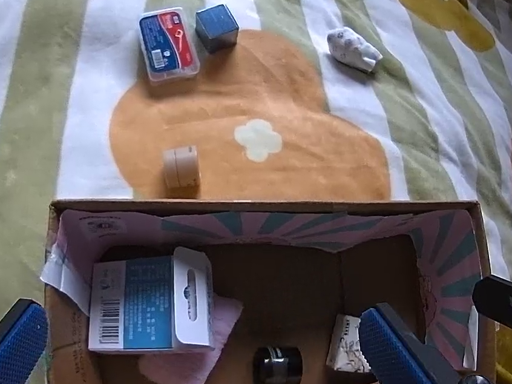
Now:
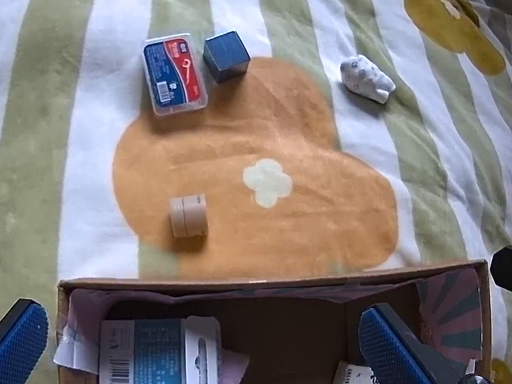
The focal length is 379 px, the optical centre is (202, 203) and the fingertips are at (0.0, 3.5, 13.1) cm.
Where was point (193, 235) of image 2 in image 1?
[185, 185]
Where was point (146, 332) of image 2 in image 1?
[136, 270]
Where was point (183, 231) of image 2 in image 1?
[176, 180]
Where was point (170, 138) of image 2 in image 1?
[164, 102]
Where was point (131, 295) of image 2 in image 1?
[123, 233]
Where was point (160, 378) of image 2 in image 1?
[150, 315]
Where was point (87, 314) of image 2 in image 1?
[78, 245]
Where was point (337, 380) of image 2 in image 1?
[336, 333]
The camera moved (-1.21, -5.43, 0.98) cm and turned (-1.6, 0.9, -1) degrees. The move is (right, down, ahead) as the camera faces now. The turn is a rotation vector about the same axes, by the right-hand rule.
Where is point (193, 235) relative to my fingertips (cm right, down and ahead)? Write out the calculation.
Match in image 1: (185, 185)
Lens distortion: small
Corrected for the turn = (185, 185) rotated by (1.6, -0.9, 1) degrees = (179, 174)
Disparity in y = 174 − 235 = -61 px
Pixels from centre = 174 − 203 = -29 px
Depth = (focal length × move down − pixels from centre × move ahead) ÷ disparity = (379 × (-5.43) − (-29) × 0.98) ÷ (-61) = (-2057.97 − (-28.42)) ÷ (-61) = -2029.55 ÷ (-61) = 33.3 cm
Right of the camera = (x − centre x) × depth ÷ focal length = (193 − 202) × 33.3 ÷ 379 = -0.8 cm
Down from the camera = (y − centre y) × depth ÷ focal length = (235 − 203) × 33.3 ÷ 379 = 2.8 cm
From the fingertips = (right, down, depth) − fingertips = (-0.8, 2.8, 33.3) − (0.0, 3.5, 13.1) = (-0.8, -0.7, 20.2) cm
If I closed now, would that point be between the fingertips? no
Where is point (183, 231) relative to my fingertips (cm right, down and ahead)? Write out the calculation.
Match in image 1: (176, 180)
Lens distortion: small
Corrected for the turn = (176, 180) rotated by (1.6, -0.9, 1) degrees = (170, 169)
Disparity in y = 169 − 231 = -62 px
Pixels from centre = 169 − 203 = -34 px
Depth = (focal length × move down − pixels from centre × move ahead) ÷ disparity = (379 × (-5.43) − (-34) × 0.98) ÷ (-62) = (-2057.97 − (-33.32)) ÷ (-62) = -2024.65 ÷ (-62) = 32.7 cm
Right of the camera = (x − centre x) × depth ÷ focal length = (183 − 202) × 32.7 ÷ 379 = -1.6 cm
Down from the camera = (y − centre y) × depth ÷ focal length = (231 − 203) × 32.7 ÷ 379 = 2.4 cm
From the fingertips = (right, down, depth) − fingertips = (-1.6, 2.4, 32.7) − (0.0, 3.5, 13.1) = (-1.6, -1.1, 19.6) cm
If I closed now, would that point be between the fingertips? no
